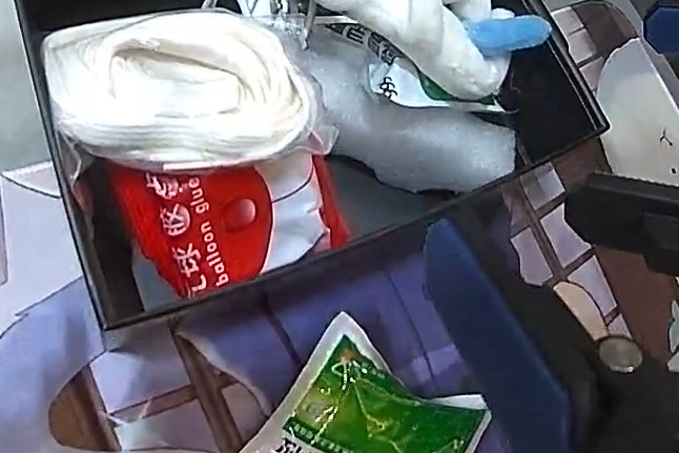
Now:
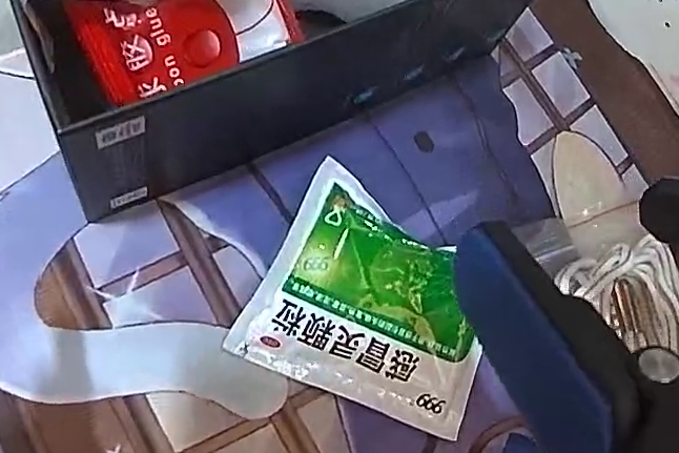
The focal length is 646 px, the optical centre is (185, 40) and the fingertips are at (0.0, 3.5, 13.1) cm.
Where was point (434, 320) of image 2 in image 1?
out of view
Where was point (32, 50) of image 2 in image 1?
[71, 211]
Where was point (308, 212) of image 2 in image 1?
[316, 362]
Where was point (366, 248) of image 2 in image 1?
[365, 397]
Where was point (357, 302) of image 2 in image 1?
[351, 444]
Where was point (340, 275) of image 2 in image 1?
[338, 421]
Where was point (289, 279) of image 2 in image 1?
[291, 420]
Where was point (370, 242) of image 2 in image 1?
[370, 392]
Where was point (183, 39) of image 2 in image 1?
[221, 207]
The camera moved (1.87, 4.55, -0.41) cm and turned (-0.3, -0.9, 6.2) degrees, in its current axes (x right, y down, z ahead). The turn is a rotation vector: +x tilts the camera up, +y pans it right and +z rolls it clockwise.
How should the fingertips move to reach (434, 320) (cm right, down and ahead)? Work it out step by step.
Match in image 1: out of view, so can't triangulate
Depth by eye: about 17.8 cm
Right of the camera: about 7.8 cm
Down from the camera: about 8.8 cm
From the fingertips = (right, down, depth) - fingertips = (7.8, 8.8, 17.8) - (0.0, 3.5, 13.1) = (7.8, 5.3, 4.7) cm
Would closing now pinch that exact spot? no
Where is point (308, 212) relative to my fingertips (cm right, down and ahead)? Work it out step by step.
Match in image 1: (316, 362)
Lens distortion: too large to triangulate
Depth by eye: about 19.5 cm
Right of the camera: about 3.8 cm
Down from the camera: about 5.4 cm
From the fingertips = (right, down, depth) - fingertips = (3.8, 5.4, 19.5) - (0.0, 3.5, 13.1) = (3.8, 1.9, 6.4) cm
Would closing now pinch that exact spot? no
